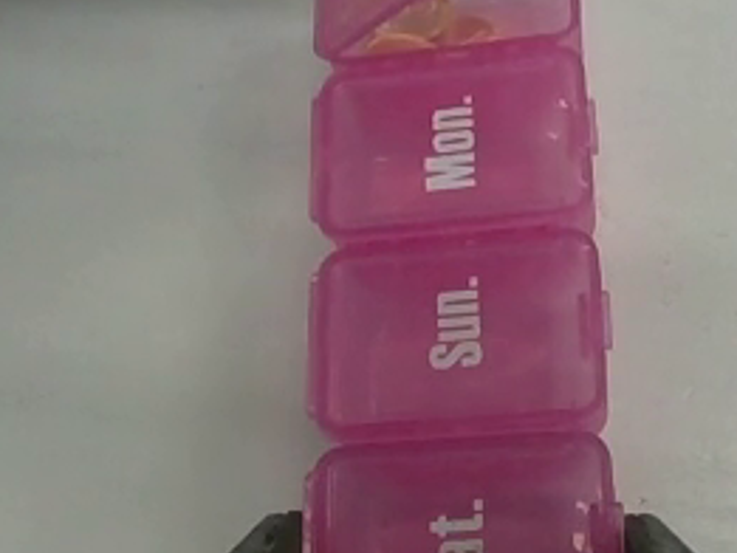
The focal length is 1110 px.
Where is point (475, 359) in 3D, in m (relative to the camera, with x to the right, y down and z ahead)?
(0.014, 0.011, 0.141)

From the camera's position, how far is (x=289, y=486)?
0.165 metres

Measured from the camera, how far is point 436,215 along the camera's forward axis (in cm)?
15.1

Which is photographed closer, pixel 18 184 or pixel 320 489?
pixel 320 489

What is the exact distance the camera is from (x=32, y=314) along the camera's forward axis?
19.0 cm

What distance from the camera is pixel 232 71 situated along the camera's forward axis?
7.88 inches

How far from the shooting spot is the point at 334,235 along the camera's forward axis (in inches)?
6.13

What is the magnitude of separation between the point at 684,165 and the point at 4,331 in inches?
4.51

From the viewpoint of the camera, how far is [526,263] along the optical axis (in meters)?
0.145

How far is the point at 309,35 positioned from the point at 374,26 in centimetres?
3.5

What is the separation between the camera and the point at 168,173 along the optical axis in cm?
19.5

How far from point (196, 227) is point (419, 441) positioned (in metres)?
0.066

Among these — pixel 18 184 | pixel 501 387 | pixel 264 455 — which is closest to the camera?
pixel 501 387

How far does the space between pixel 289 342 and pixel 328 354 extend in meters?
0.029

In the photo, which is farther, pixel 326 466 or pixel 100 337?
pixel 100 337

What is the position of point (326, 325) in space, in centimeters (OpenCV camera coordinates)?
(-0.5, 0.7, 15.0)

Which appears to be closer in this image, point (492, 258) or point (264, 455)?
point (492, 258)

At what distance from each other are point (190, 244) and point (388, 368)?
0.185 feet

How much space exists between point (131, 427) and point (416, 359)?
56 millimetres

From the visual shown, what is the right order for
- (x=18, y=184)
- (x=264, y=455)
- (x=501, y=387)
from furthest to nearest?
(x=18, y=184)
(x=264, y=455)
(x=501, y=387)

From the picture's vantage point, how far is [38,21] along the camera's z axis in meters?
0.216

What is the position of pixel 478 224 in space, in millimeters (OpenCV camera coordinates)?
(15, -7, 150)

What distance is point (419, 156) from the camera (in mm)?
155
